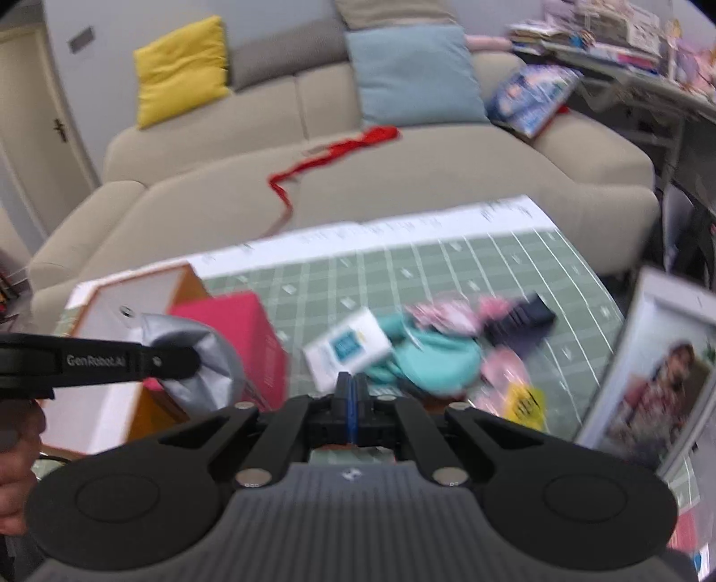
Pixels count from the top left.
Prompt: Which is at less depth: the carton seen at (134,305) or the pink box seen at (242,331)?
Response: pink box

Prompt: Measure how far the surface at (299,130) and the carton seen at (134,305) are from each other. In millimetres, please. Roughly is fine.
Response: 923

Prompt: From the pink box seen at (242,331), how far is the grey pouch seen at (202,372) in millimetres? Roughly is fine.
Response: 112

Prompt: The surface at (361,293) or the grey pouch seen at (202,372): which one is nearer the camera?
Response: grey pouch seen at (202,372)

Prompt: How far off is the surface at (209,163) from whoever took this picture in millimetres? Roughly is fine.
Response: 1151

